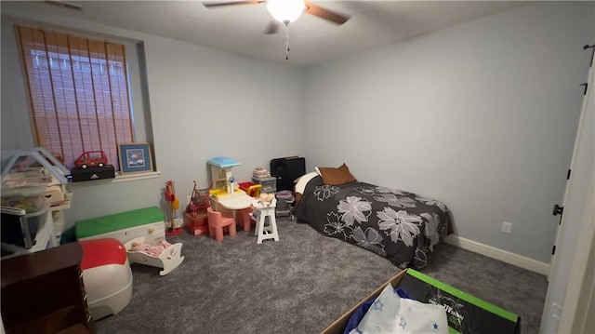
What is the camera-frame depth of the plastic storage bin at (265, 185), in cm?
370.5
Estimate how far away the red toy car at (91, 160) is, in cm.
255.3
